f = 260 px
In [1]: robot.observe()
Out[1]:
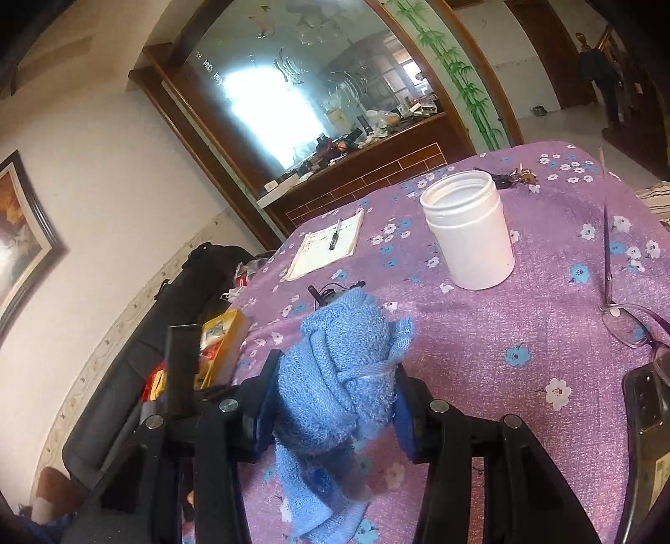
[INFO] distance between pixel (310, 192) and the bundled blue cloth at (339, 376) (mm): 1385
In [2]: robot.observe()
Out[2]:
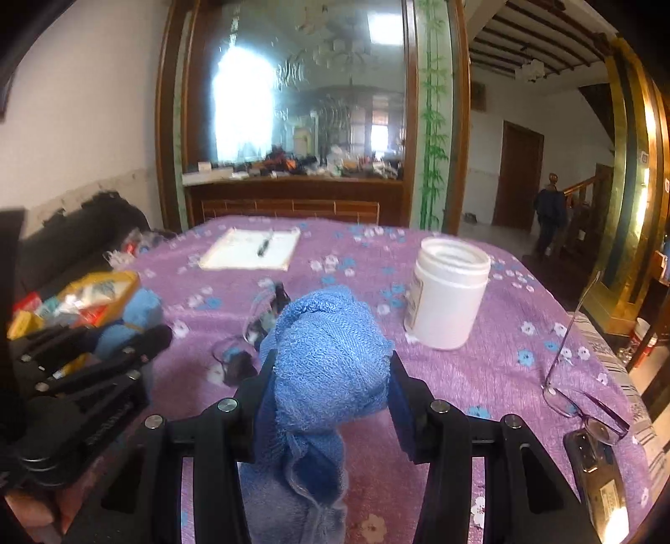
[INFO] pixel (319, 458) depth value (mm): 99
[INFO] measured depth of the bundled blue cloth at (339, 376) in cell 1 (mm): 93
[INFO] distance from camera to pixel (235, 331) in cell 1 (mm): 466
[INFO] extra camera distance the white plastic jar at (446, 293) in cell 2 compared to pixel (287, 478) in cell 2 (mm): 143
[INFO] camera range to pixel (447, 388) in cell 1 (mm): 193
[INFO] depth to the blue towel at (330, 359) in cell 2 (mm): 99
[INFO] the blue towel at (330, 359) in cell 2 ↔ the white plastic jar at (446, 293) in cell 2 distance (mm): 182
